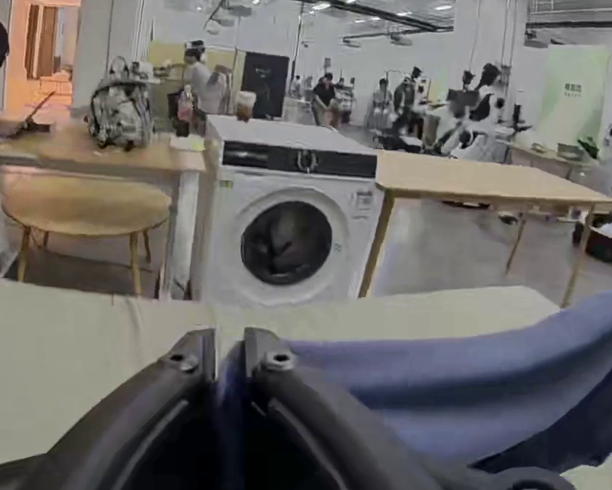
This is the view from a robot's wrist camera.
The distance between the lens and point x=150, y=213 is 1.61 m.
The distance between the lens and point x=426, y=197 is 1.61 m.
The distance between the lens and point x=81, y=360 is 0.63 m.
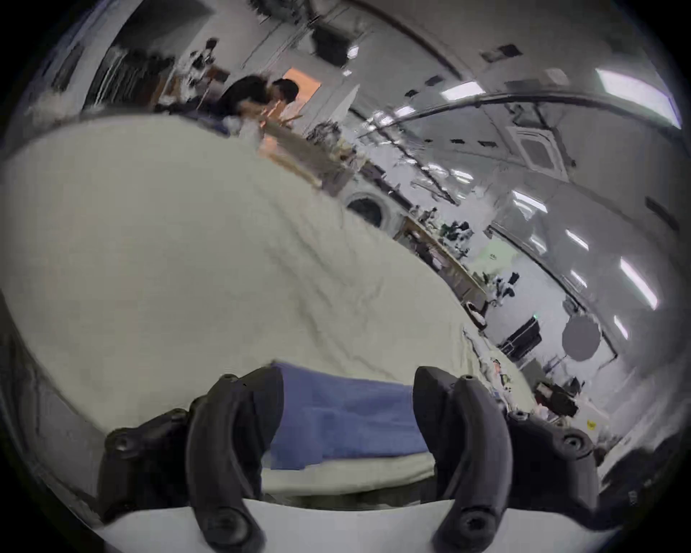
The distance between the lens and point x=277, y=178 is 0.71 m.
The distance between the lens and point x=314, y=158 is 1.49 m.
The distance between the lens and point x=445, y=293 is 1.15 m.
